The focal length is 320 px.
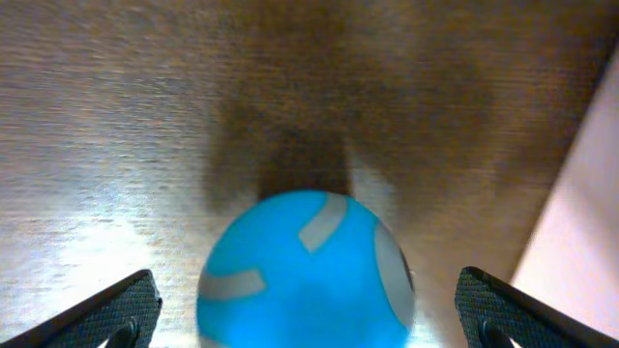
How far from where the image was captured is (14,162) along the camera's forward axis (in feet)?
0.33

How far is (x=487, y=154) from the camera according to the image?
0.11 metres

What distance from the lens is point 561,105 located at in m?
0.10

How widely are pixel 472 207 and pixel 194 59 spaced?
10.9cm

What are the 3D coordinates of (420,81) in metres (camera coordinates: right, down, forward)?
(0.033, -0.028, 0.095)

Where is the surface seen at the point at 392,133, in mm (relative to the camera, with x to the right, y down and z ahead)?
(27, -13, 103)

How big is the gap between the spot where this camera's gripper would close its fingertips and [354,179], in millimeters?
39

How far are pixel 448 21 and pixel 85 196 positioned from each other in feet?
0.42

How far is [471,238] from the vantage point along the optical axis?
0.410ft

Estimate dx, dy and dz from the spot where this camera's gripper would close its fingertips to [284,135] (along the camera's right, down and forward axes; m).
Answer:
(-0.007, -0.046, 0.006)

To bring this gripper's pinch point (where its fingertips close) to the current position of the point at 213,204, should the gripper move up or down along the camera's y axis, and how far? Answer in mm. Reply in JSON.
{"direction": "up", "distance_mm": 23}

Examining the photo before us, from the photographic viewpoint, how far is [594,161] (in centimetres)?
9.5

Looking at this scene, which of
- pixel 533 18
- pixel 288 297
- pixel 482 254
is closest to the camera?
pixel 288 297

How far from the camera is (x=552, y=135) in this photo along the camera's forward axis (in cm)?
10.6

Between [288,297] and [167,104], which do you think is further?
[167,104]

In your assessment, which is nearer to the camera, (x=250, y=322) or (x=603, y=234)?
(x=250, y=322)

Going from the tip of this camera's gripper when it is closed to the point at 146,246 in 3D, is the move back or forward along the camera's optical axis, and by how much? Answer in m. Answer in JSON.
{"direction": "forward", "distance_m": 0.022}

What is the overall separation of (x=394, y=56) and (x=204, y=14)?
5.4cm

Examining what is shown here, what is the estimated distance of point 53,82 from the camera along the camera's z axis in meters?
0.09

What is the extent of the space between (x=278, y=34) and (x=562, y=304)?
128 millimetres

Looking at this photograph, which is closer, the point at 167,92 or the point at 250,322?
the point at 250,322

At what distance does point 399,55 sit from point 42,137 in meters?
0.11

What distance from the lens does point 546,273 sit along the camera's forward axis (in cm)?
11.2

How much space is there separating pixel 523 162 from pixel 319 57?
82 mm

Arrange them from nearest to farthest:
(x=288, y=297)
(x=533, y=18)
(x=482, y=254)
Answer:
(x=288, y=297) → (x=533, y=18) → (x=482, y=254)

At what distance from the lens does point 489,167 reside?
0.363 ft

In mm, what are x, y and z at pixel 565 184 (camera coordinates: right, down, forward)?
(86, 3, 106)
